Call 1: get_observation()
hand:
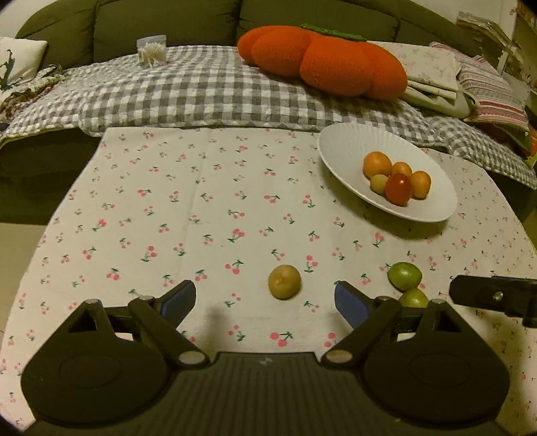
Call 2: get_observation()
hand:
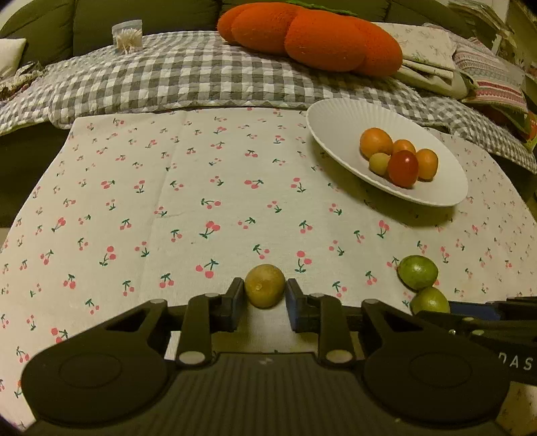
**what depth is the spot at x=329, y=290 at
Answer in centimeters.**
17.2

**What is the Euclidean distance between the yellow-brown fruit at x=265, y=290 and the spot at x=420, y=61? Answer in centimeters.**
67.1

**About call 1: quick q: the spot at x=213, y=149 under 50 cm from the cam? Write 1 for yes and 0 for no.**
1

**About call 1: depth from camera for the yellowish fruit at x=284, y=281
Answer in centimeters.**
19.7

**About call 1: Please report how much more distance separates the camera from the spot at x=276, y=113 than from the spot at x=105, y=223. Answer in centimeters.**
14.2

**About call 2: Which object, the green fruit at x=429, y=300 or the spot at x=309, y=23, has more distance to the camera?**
spot at x=309, y=23

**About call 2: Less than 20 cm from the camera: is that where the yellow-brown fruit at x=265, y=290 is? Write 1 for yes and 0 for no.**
1

